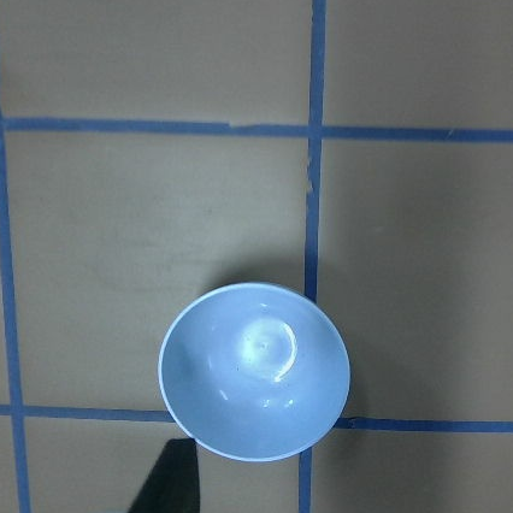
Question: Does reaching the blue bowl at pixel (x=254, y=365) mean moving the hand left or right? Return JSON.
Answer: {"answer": "left"}

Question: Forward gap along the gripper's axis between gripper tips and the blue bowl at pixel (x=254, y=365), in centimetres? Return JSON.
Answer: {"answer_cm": 28.6}

